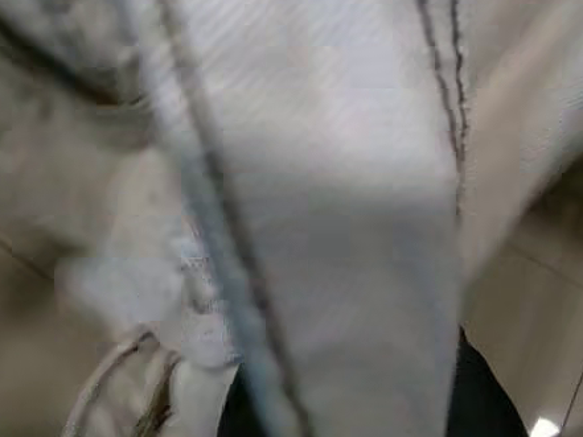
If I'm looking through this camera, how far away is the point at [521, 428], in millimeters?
About 69 millimeters.
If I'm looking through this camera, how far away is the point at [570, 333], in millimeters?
The camera is 899 millimeters from the point at [570, 333].
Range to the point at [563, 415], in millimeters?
It's 844 millimeters away.
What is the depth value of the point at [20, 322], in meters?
It's about 0.877 meters away.
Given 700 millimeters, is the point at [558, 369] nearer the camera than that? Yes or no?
No
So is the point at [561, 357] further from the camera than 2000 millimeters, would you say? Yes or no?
No
